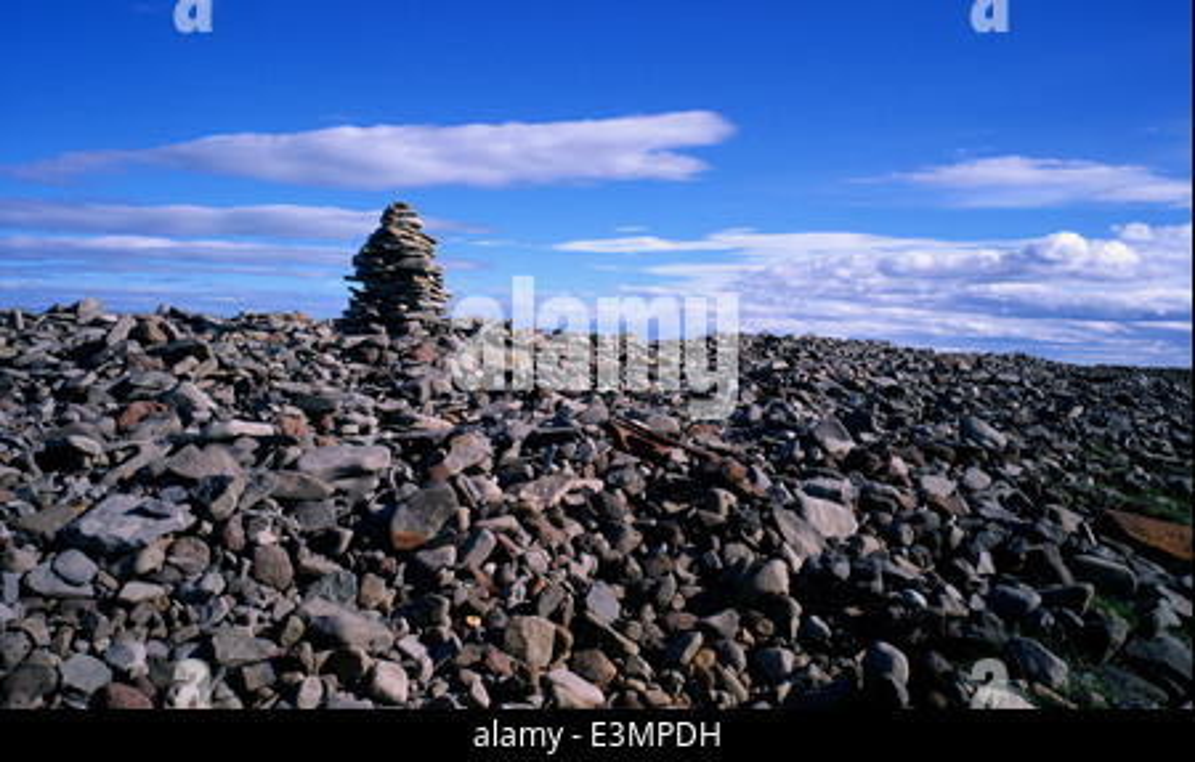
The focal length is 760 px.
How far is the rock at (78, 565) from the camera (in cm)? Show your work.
Endpoints: (57, 554), (93, 581)
True size: about 33.5 cm
Apparent size = sqrt((93 - 57)^2 + (581 - 554)^2) = 45 px
Depth = focal length * true size / apparent size = 760 * 33.5 / 45 = 565.8 cm
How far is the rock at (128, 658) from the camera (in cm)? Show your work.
Endpoints: (103, 656), (147, 656)
True size: about 29.9 cm
Apparent size = 147 - 103 = 44 px
Depth = focal length * true size / apparent size = 760 * 29.9 / 44 = 516.5 cm
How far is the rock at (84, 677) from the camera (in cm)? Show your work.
Endpoints: (59, 674), (112, 674)
True size: about 35.0 cm
Apparent size = 112 - 59 = 53 px
Depth = focal length * true size / apparent size = 760 * 35.0 / 53 = 501.9 cm
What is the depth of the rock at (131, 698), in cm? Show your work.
Endpoints: (104, 699), (152, 700)
True size: about 31.3 cm
Apparent size = sqrt((152 - 104)^2 + (700 - 699)^2) = 48 px
Depth = focal length * true size / apparent size = 760 * 31.3 / 48 = 495.6 cm
